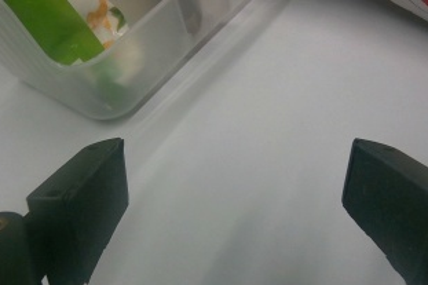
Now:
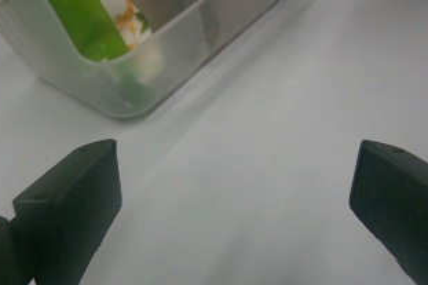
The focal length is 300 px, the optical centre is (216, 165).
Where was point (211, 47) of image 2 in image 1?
[194, 39]
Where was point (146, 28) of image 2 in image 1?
[123, 23]
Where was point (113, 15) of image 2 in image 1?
[84, 13]
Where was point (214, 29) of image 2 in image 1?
[196, 19]
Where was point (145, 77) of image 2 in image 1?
[123, 77]
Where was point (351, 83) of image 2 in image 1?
[344, 68]
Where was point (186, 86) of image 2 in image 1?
[171, 81]
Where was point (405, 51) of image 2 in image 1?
[401, 29]
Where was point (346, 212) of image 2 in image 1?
[340, 210]
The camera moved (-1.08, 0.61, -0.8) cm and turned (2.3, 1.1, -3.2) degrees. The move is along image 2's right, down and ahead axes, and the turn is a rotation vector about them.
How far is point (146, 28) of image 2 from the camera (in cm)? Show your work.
Match in image 1: (123, 23)
Lens distortion: small
With the camera's turn undone = (123, 23) rotated by (-2.3, -1.1, 3.2) degrees = (126, 32)
Parallax in x = 126 - 146 = -20 px
Pixels from centre = 126 - 216 = -90 px
Depth = (focal length * move right - pixels from centre * move ahead) / parallax = (300 * (-1.08) - (-90) * (-0.8)) / (-20) = (-324 - 72) / (-20) = -396 / (-20) = 19.8 cm
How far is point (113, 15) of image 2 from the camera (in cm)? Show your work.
Match in image 1: (84, 13)
Lens distortion: small
With the camera's turn undone = (84, 13) rotated by (-2.3, -1.1, 3.2) degrees = (88, 20)
Parallax in x = 88 - 113 = -25 px
Pixels from centre = 88 - 216 = -128 px
Depth = (focal length * move right - pixels from centre * move ahead) / parallax = (300 * (-1.08) - (-128) * (-0.8)) / (-25) = (-324 - 102.4) / (-25) = -426.4 / (-25) = 17.1 cm
